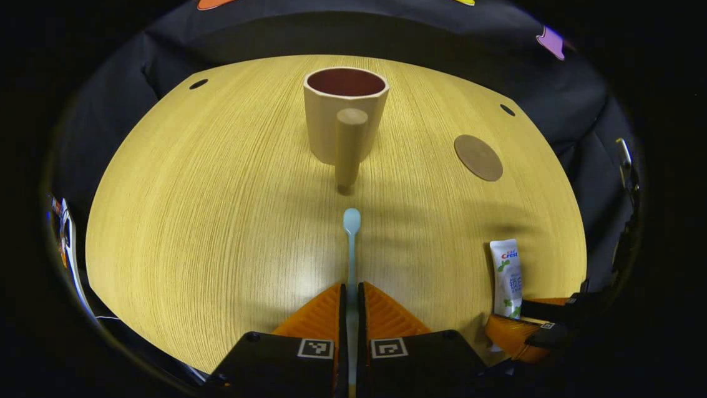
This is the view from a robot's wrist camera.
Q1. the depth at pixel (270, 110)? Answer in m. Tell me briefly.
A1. Close to 0.251m.

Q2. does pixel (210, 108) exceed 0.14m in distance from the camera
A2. Yes.

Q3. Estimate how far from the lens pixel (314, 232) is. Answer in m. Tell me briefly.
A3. Around 0.177m.

